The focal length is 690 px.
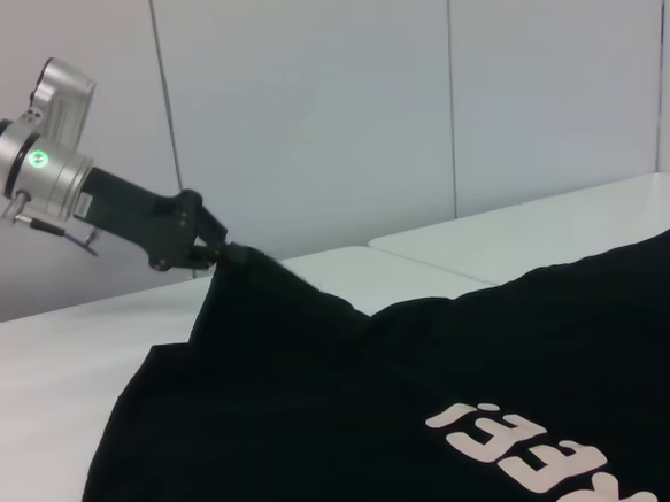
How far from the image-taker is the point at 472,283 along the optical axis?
69.9 cm

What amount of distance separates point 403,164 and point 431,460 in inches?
24.85

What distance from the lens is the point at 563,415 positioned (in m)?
0.42

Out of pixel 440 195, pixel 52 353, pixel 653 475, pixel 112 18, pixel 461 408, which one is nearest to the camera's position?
pixel 653 475

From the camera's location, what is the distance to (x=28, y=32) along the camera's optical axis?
0.74 m

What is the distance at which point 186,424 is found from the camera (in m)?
0.45

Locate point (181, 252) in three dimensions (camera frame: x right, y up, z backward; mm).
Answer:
(-128, -1, -582)

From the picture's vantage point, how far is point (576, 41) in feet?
3.41

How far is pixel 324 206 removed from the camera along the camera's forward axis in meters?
0.93

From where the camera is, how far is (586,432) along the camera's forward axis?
1.291 ft

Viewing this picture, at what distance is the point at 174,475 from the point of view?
39.0 cm

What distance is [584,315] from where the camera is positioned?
22.71 inches

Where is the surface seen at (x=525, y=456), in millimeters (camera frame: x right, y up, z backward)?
(103, -111, -374)

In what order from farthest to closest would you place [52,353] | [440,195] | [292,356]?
[440,195] > [52,353] > [292,356]

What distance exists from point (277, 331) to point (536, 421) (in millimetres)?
214

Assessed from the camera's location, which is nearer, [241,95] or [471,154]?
[241,95]

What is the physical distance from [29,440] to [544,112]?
84.3cm

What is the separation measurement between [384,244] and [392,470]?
53.3 centimetres

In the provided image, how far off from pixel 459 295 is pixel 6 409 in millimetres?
393

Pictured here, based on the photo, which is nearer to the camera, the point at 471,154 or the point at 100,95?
the point at 100,95

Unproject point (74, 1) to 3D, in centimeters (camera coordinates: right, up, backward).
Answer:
(-27.8, 26.6, -75.7)

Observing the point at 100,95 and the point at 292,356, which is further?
the point at 100,95

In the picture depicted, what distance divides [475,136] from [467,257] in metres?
0.28
